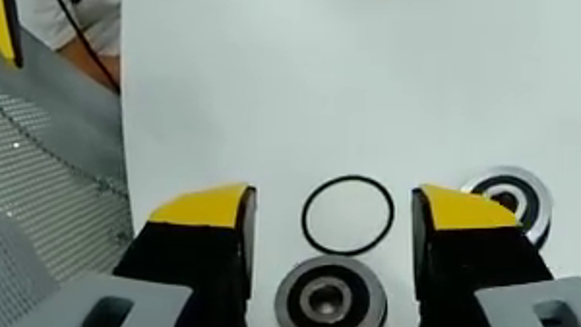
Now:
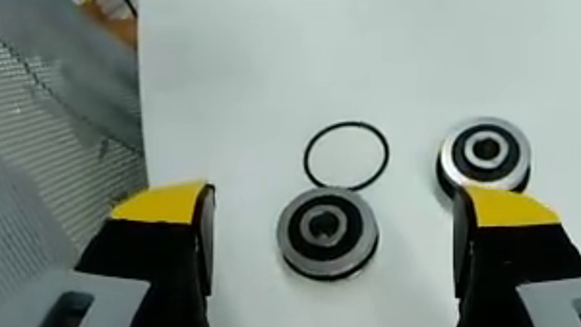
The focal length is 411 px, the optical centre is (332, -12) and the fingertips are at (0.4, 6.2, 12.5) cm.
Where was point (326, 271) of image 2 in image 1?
out of view
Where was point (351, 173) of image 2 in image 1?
[354, 235]
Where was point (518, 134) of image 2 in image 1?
[535, 183]
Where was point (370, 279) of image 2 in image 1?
out of view
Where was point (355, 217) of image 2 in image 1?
[360, 290]
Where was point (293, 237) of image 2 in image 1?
[293, 312]
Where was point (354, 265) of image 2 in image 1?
out of view
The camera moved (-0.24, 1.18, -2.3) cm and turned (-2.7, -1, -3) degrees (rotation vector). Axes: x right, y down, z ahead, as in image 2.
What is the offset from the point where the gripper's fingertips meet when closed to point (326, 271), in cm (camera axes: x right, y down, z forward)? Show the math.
In image 1: out of view, so can't triangulate
Estimated depth ~ 13.2 cm
Right of the camera ~ -0.3 cm
Down from the camera ~ 11.0 cm
Offset = (right, down, depth) - fingertips = (-0.3, 11.0, 13.2) - (0.4, 6.2, 12.5) = (-0.7, 4.8, 0.7) cm
Would closing now pinch that exact spot? no
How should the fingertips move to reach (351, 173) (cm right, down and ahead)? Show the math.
In image 1: (354, 235)
Lens distortion: too large to triangulate
Estimated depth ~ 18.9 cm
Right of the camera ~ 0.9 cm
Down from the camera ~ 9.1 cm
Offset = (right, down, depth) - fingertips = (0.9, 9.1, 18.9) - (0.4, 6.2, 12.5) = (0.5, 2.9, 6.4) cm
Would closing now pinch that exact spot? no
